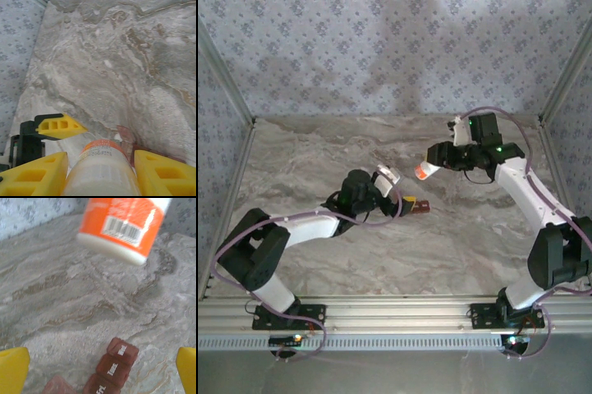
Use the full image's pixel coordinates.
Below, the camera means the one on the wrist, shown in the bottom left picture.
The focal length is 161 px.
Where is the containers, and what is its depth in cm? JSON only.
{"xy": [116, 365], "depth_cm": 20.1}
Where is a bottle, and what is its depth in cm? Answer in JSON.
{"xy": [125, 227], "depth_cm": 7.6}
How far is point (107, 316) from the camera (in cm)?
28.1
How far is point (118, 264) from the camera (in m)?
0.384
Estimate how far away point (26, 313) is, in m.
0.278
